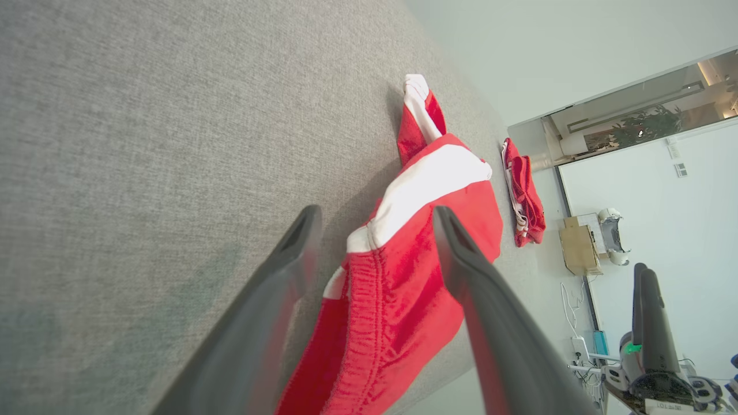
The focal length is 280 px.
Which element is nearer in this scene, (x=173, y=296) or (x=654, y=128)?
(x=173, y=296)

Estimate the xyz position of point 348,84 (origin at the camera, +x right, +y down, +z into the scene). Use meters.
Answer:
(-0.015, -0.089, 0.219)

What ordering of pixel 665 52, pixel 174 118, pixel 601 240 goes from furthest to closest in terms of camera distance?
pixel 601 240
pixel 665 52
pixel 174 118

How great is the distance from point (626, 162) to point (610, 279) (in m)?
1.409

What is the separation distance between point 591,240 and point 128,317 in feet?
11.770

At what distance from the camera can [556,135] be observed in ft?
12.953

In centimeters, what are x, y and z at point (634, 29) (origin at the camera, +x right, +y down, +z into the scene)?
(74.7, -47.4, 74.7)

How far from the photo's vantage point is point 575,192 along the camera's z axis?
11.459 feet

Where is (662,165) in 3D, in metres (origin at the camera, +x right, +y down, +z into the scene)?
(3.305, -0.365, 3.018)

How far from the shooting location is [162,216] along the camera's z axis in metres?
0.116

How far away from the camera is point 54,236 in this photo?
0.091 metres

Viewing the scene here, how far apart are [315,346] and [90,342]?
0.092 metres

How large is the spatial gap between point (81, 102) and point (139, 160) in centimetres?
2.8

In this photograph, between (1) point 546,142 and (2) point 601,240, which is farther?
(1) point 546,142

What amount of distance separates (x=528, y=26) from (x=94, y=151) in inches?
37.82

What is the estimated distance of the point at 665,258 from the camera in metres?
2.759

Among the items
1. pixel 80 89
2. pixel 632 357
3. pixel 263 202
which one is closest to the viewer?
pixel 80 89

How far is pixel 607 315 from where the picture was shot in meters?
2.910

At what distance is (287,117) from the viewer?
170mm

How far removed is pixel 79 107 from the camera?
0.101 m

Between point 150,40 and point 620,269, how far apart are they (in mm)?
4085

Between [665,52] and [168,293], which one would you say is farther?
[665,52]

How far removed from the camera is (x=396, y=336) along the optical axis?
0.467 ft
